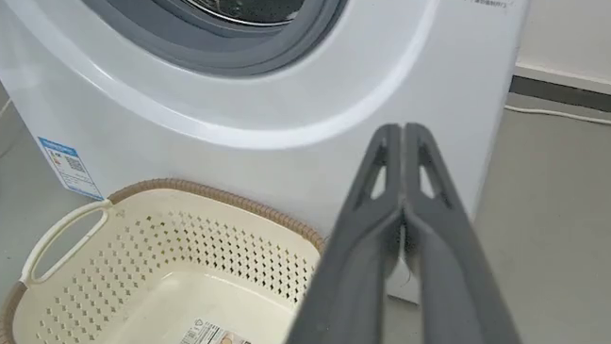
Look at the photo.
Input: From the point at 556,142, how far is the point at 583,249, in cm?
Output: 24.4 cm.
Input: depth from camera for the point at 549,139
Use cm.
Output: 82.3 cm.
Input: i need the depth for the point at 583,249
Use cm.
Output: 65.5 cm.
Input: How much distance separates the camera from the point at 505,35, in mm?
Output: 316 mm.
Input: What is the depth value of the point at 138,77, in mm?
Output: 565 mm.
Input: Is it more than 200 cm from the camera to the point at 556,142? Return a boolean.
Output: False
